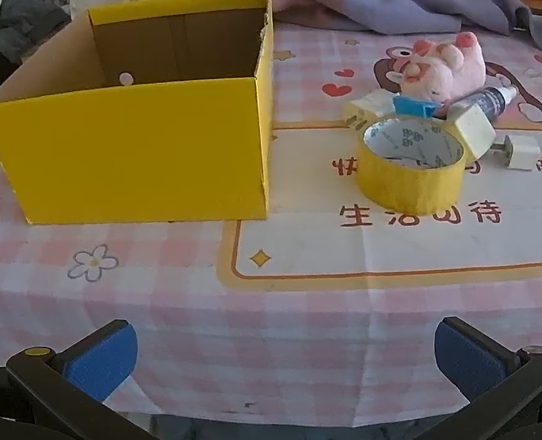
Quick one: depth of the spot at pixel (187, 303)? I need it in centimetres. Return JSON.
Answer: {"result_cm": 29.8}
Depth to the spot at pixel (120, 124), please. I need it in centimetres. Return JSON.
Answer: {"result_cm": 29.5}
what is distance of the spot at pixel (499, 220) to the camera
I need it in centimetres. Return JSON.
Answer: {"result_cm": 33.3}
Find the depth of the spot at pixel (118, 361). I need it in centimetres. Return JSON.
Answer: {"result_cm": 12.1}
